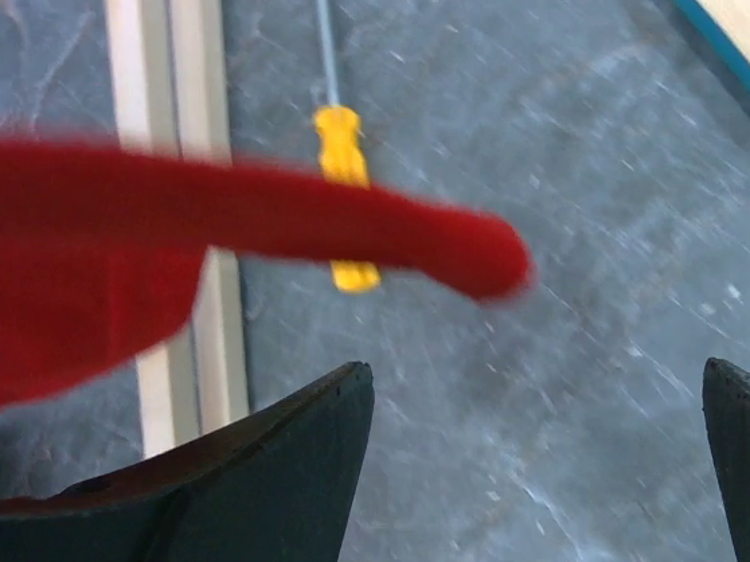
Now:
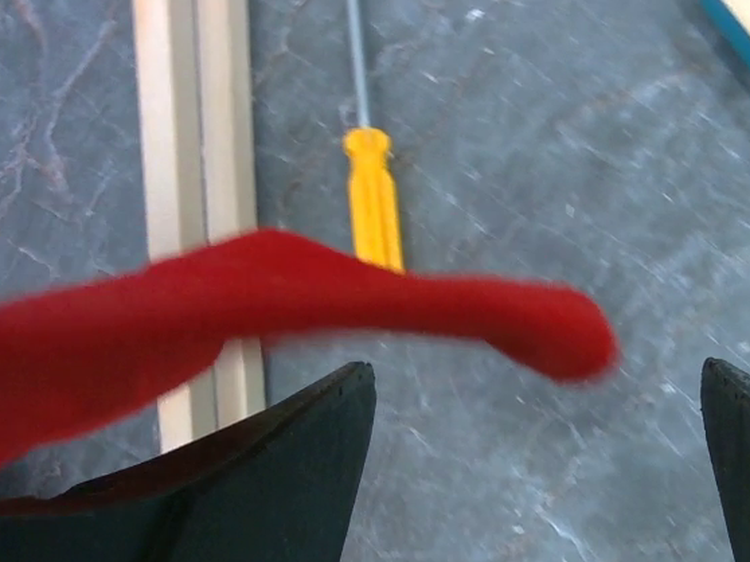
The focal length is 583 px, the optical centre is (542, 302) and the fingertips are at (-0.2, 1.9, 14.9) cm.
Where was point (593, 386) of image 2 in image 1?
[559, 350]
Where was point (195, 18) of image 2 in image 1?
[168, 3]
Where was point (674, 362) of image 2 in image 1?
[639, 326]
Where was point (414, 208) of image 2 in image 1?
[384, 184]
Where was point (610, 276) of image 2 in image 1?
[575, 244]
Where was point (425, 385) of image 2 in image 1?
[400, 357]
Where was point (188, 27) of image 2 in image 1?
[160, 11]
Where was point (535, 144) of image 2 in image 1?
[500, 118]
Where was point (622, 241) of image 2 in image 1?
[586, 209]
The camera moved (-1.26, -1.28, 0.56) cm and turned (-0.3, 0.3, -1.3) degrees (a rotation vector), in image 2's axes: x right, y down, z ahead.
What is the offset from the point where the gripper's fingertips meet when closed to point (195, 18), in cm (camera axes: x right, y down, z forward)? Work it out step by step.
Match in image 1: (168, 3)
Lens distortion: small
With the camera's turn undone = (168, 3) rotated by (0.3, -0.3, 1.3) degrees = (170, -10)
Parallax in y = -10 - 18 = -28 px
Pixels from centre = -10 - 302 = -312 px
Depth = (focal length * move down - pixels from centre * move ahead) / parallax = (583 * (-1.28) - (-312) * 0.56) / (-28) = (-746.24 - (-174.72)) / (-28) = -571.52 / (-28) = 20.4 cm
Right of the camera ~ -12.3 cm
Down from the camera ~ -10.1 cm
From the fingertips = (right, down, depth) - fingertips = (-12.3, -10.1, 20.4) - (-0.2, 1.9, 14.9) = (-12.1, -12.0, 5.5) cm
Between the fingers? no
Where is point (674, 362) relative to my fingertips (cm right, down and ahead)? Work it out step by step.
Match in image 1: (639, 326)
Lens distortion: small
With the camera's turn undone = (639, 326) rotated by (0.3, -0.3, 1.3) degrees = (635, 325)
Parallax in x = 635 - 674 = -39 px
Pixels from centre = 635 - 542 = 93 px
Depth = (focal length * move right - pixels from centre * move ahead) / parallax = (583 * (-1.26) - 93 * 0.56) / (-39) = (-734.58 - 52.08) / (-39) = -786.66 / (-39) = 20.2 cm
Right of the camera = (x - centre x) * depth / focal length = (674 - 542) * 20.2 / 583 = 4.6 cm
Down from the camera = (y - centre y) * depth / focal length = (362 - 302) * 20.2 / 583 = 2.1 cm
From the fingertips = (right, down, depth) - fingertips = (4.6, 2.1, 20.2) - (-0.2, 1.9, 14.9) = (4.8, 0.2, 5.3) cm
Between the fingers? no
